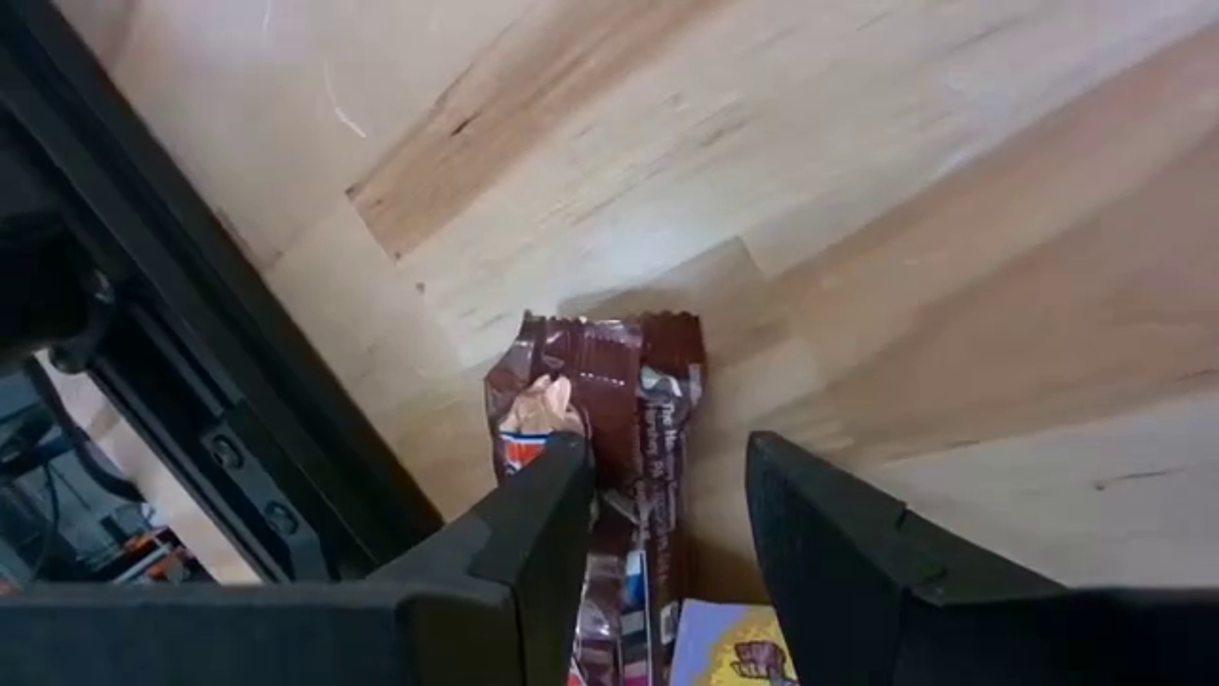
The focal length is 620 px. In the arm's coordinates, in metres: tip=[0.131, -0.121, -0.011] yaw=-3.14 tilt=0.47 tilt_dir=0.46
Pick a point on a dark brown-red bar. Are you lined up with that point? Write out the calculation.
Dark brown-red bar: at (619, 408)
Going straight down, the gripper lands at: (671, 456)
Error right in the image ≈ -0.008 m
Error up in the image ≈ 0.013 m
Image right, in the arm's axes = (cos(yaw), sin(yaw)) = (cos(-3.14), sin(-3.14)) = (-1.000, -0.002)
Image up, in the arm's axes = (-sin(yaw), cos(yaw)) = (0.002, -1.000)
Move = error right · image right + error up · image up = -0.008 · (-1.000, -0.002) + 0.013 · (0.002, -1.000) = (0.008, -0.013) m
New position = tip + move = (0.131, -0.121) + (0.008, -0.013) = (0.139, -0.134) m
Distance to move = √(0.008² + (-0.013)²) = 0.015 m
Lined up (within 0.02 m)? 0.015 < 0.02, so yes
